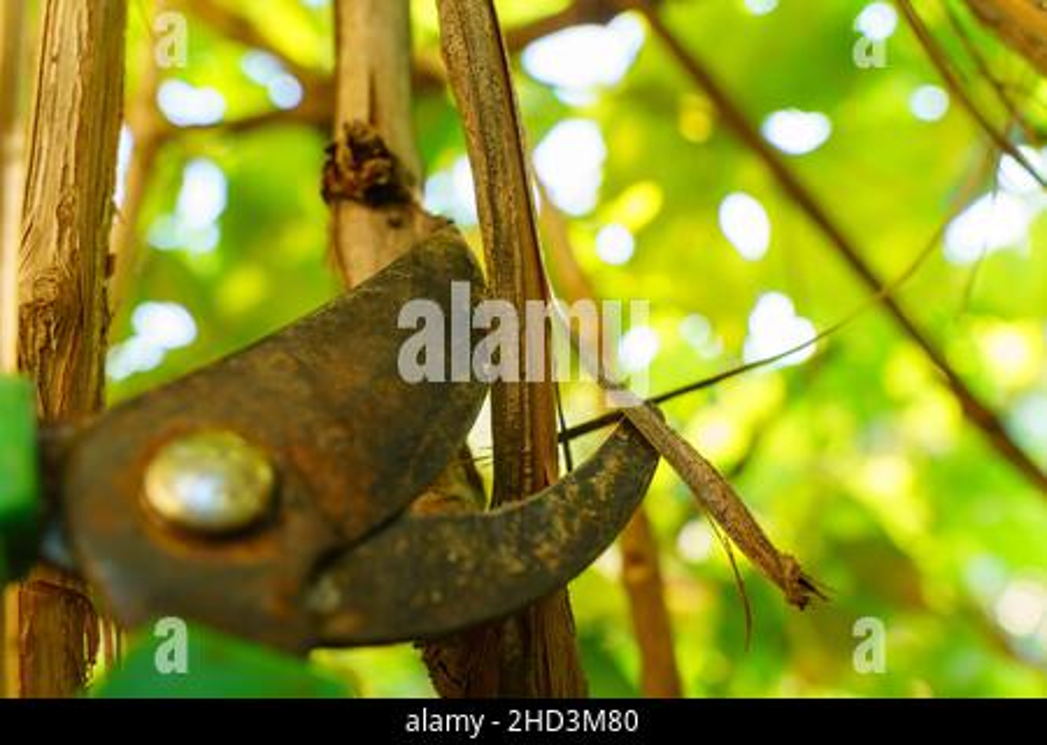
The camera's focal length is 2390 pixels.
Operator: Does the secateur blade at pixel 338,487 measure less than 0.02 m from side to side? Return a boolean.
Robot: false
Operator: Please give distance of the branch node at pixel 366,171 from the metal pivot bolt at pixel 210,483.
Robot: approx. 0.088 m
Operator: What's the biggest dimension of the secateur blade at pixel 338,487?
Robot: approx. 0.069 m
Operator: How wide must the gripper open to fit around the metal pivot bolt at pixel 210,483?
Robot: approx. 0.014 m
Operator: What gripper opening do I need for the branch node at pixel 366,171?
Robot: approx. 0.012 m
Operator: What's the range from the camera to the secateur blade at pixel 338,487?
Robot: approx. 0.275 m
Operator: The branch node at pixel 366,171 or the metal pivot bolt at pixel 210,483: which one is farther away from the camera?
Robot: the branch node
